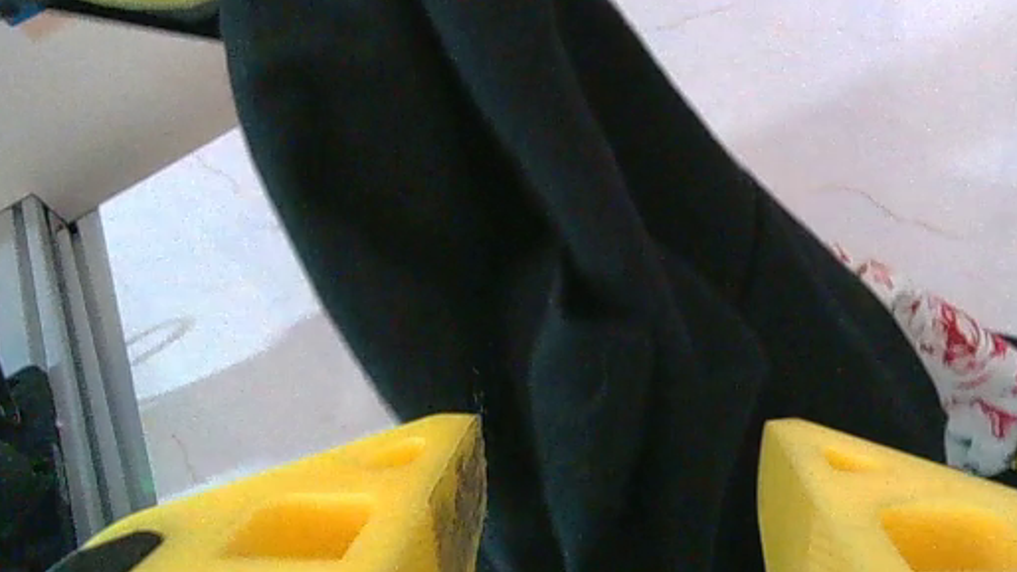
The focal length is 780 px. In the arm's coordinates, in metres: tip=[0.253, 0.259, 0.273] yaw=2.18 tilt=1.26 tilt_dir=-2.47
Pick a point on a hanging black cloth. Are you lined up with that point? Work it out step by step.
Hanging black cloth: at (576, 295)
Where the gripper would land if lowered vertically: (668, 552)
Gap right in the picture ~ -0.008 m
Gap up in the picture ~ 0.029 m
Picture right, in the arm's axes = (cos(yaw), sin(yaw)) = (cos(2.18), sin(2.18)) = (-0.572, 0.820)
Picture up, in the arm's axes = (-sin(yaw), cos(yaw)) = (-0.820, -0.572)
Move = gap right * picture right + gap up * picture up = -0.008 * (-0.572, 0.820) + 0.029 * (-0.820, -0.572) = (-0.019, -0.023) m
New position = tip + move = (0.253, 0.259) + (-0.019, -0.023) = (0.234, 0.236) m
Length of the move = sqrt((-0.019)**2 + (-0.023)**2) = 0.030 m
Lined up (within 0.02 m)? 0.030 >= 0.02, so no
